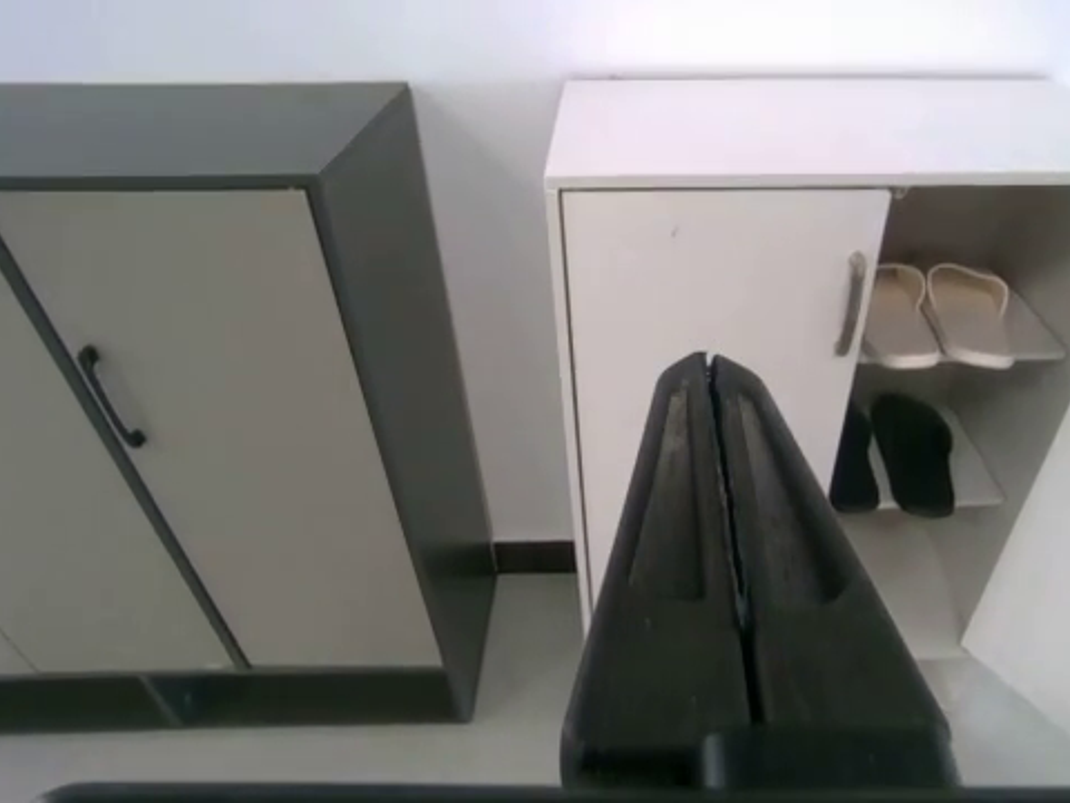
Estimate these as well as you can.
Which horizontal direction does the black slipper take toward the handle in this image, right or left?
left
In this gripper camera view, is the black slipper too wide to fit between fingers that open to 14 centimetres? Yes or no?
no
